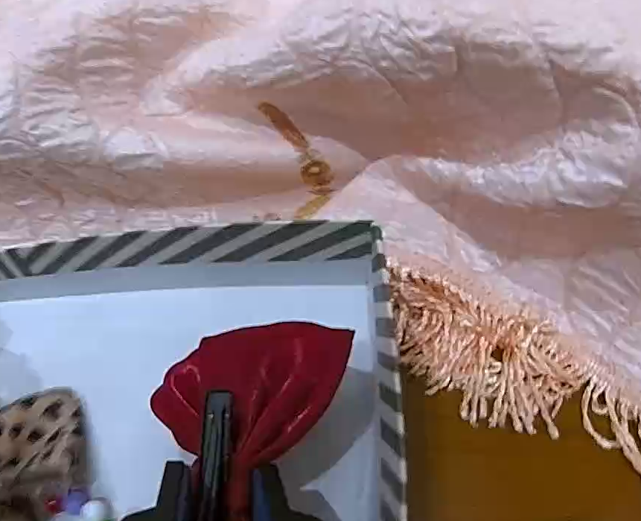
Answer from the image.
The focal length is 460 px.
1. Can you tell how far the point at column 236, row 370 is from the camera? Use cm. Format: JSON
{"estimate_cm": 12.8}
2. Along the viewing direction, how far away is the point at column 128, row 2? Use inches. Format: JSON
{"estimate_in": 6.8}
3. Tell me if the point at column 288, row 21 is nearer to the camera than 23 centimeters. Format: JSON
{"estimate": true}
